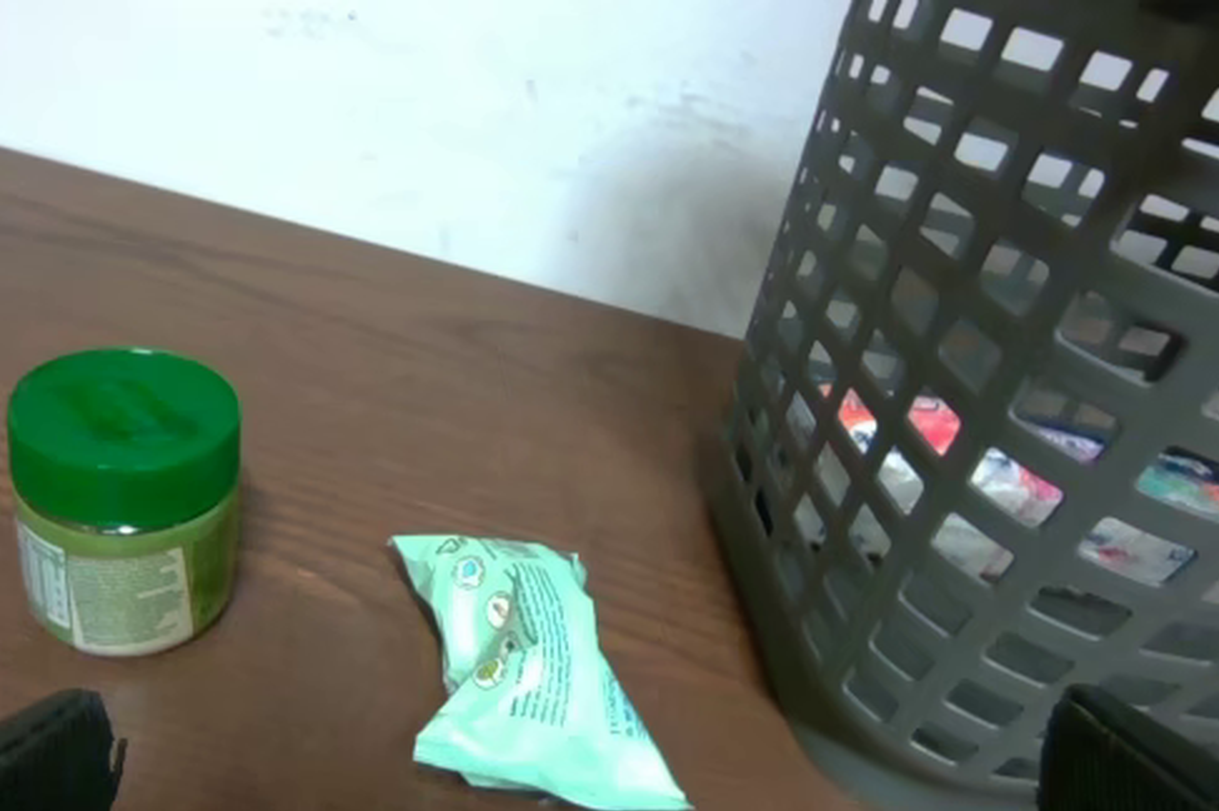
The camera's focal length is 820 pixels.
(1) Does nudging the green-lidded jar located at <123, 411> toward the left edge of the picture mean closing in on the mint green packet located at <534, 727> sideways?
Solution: no
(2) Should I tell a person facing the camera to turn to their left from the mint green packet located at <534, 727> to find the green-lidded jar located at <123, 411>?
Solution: no
